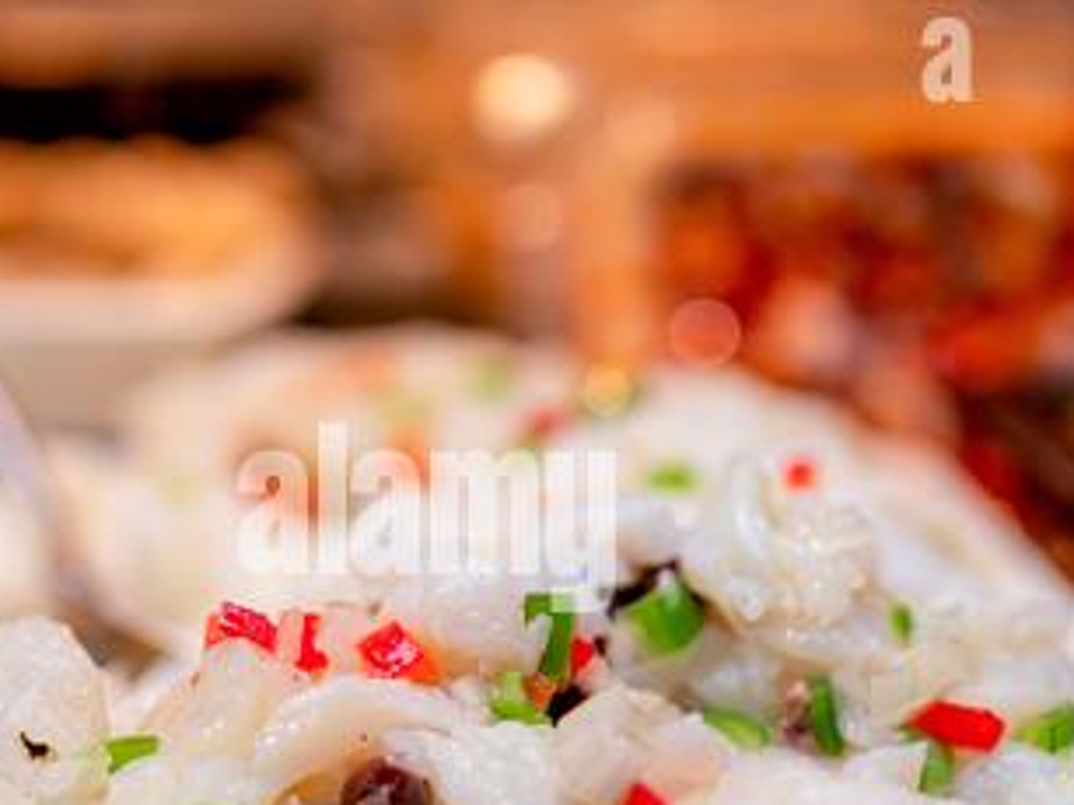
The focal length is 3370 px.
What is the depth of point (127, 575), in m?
0.73
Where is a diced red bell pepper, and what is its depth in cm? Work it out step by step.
Location: (960, 726)
Endpoints: (914, 719), (1005, 733)
Apparent size = sqrt((1005 - 914)**2 + (733 - 719)**2) = 92 px
Real size ~ 1.5 cm
Depth = focal length * real size / apparent size = 3370 * 1.5 / 92 = 54.9 cm
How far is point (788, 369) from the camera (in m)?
0.92
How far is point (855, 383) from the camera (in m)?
0.92
